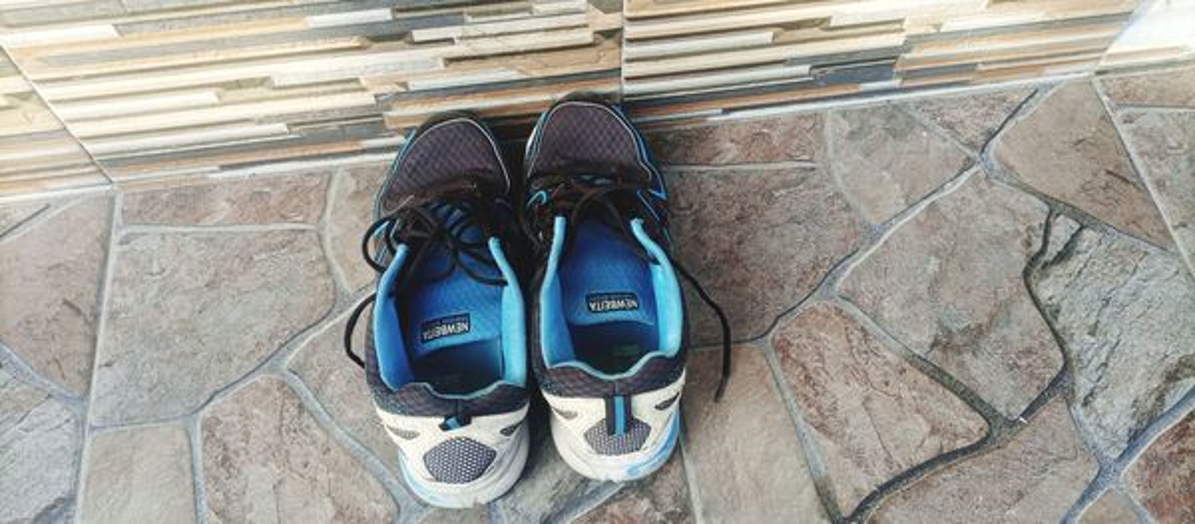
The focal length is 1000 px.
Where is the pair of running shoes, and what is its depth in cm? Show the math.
Position in the image: (524, 303)
Edge pixels: (500, 495), (556, 104)
Span in pixels = √((556 - 500)² + (495 - 104)²) = 395 px
Actual span ≈ 26.6 cm
Distance from the camera = focal length · actual span / span in pixels = 1000 · 26.6 / 395 = 67.3 cm
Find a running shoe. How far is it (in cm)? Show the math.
Position in the image: (449, 315)
Edge pixels: (437, 120), (457, 507)
Span in pixels = √((457 - 437)² + (507 - 120)²) = 388 px
Actual span ≈ 25.9 cm
Distance from the camera = focal length · actual span / span in pixels = 1000 · 25.9 / 388 = 66.8 cm
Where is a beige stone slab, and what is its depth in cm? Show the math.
Position in the image: (964, 291)
Edge pixels: (925, 208), (1024, 407)
Span in pixels = √((1024 - 925)² + (407 - 208)²) = 222 px
Actual span ≈ 16.6 cm
Distance from the camera = focal length · actual span / span in pixels = 1000 · 16.6 / 222 = 74.8 cm
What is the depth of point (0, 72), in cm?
69.8
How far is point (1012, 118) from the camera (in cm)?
81.8
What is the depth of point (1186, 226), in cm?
76.4
